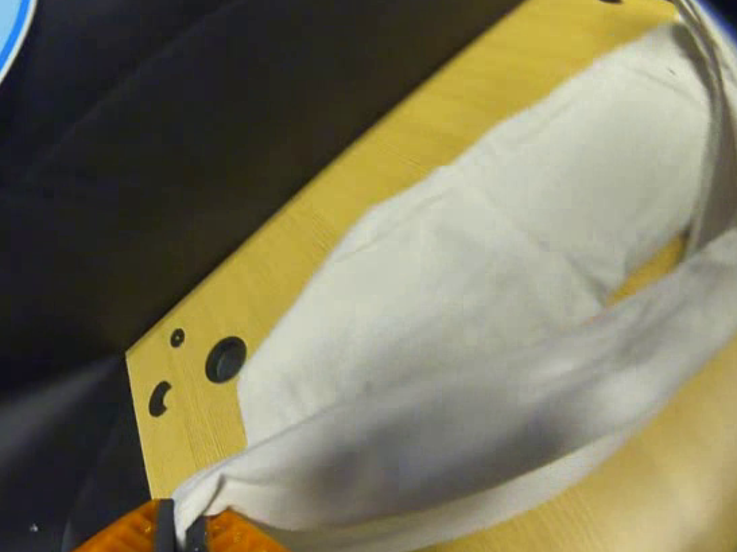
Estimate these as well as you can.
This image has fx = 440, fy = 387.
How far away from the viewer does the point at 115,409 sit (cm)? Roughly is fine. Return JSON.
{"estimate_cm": 47}
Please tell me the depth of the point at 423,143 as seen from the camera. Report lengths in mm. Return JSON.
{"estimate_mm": 471}
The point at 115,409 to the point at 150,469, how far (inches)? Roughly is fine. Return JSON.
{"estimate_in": 6}
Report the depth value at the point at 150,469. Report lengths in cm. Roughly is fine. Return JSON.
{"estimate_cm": 36}
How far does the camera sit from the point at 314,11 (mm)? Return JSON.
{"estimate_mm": 316}
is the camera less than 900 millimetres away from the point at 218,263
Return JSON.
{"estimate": true}
